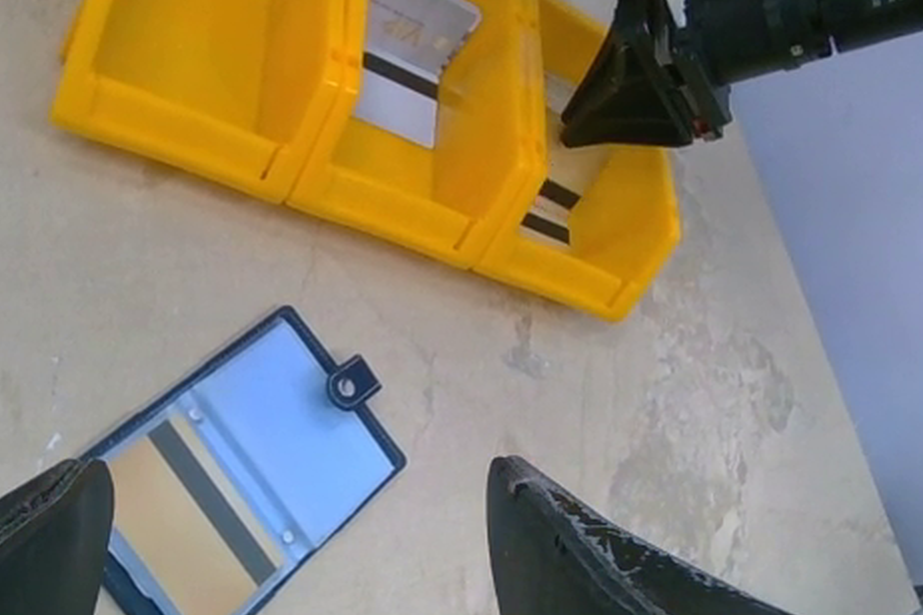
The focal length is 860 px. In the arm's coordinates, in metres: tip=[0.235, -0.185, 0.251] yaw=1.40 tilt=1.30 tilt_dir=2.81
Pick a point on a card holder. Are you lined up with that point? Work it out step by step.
Card holder: pixel (248, 464)
Going straight down, the gripper lands at: (12, 612)
Error right in the image ≈ 0.093 m
Error up in the image ≈ 0.072 m
Image right, in the arm's axes = (cos(yaw), sin(yaw)) = (cos(1.40), sin(1.40)) = (0.170, 0.985)
Image up, in the arm's axes = (-sin(yaw), cos(yaw)) = (-0.985, 0.170)
Move = error right * image right + error up * image up = 0.093 * (0.170, 0.985) + 0.072 * (-0.985, 0.170) = (-0.055, 0.104) m
New position = tip + move = (0.235, -0.185) + (-0.055, 0.104) = (0.180, -0.081) m
Length of the move = sqrt((-0.055)^2 + 0.104^2) = 0.118 m
Lined up (within 0.02 m)? 0.118 >= 0.02, so no
